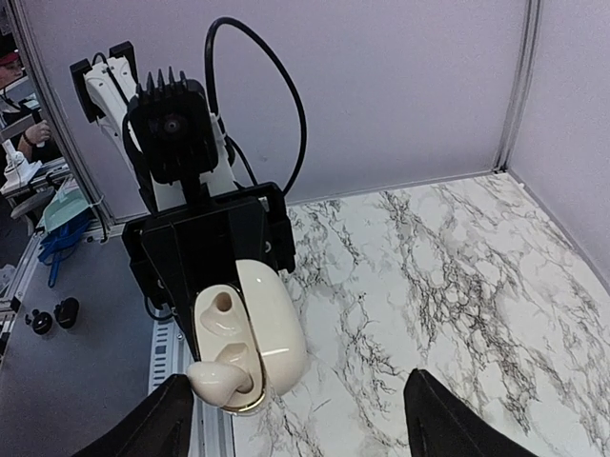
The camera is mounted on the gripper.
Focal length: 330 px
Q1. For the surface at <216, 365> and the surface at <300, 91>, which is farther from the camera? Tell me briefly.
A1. The surface at <300, 91>.

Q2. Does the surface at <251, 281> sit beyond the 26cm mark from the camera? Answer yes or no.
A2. no

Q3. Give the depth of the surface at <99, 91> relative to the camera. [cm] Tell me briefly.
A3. Depth: 33.4cm.

